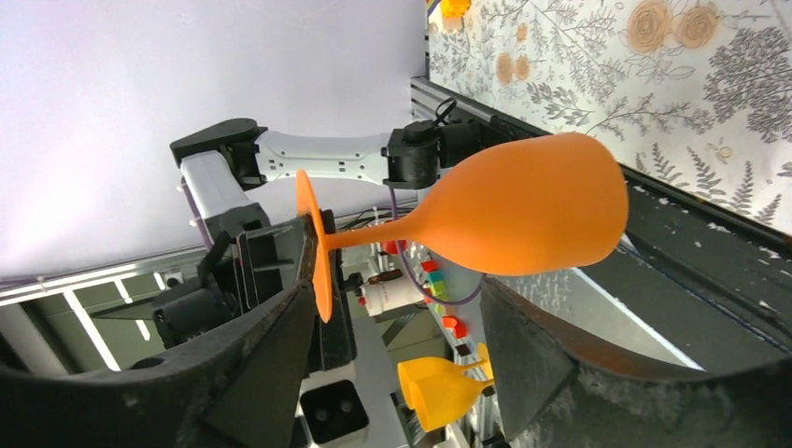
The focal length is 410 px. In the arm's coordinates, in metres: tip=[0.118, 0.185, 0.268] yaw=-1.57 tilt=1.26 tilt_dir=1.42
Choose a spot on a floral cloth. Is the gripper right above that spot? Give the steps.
Floral cloth: at (658, 75)
Going straight down, the gripper lands: right of the picture
Gap right in the picture: about -0.144 m
Gap up in the picture: about -0.010 m
Picture right, in the arm's axes = (cos(yaw), sin(yaw)) = (cos(-1.57), sin(-1.57)) = (0.001, -1.000)
Picture up, in the arm's axes = (-sin(yaw), cos(yaw)) = (1.000, 0.001)
Move = gap right * picture right + gap up * picture up = -0.144 * (0.001, -1.000) + (-0.010) * (1.000, 0.001) = (-0.010, 0.144) m
Target = tip + move = (0.118, 0.185) + (-0.010, 0.144) = (0.108, 0.329) m
Distance to move = sqrt((-0.010)^2 + 0.144^2) = 0.144 m
Lined up (within 0.02 m)? 0.144 >= 0.02, so no
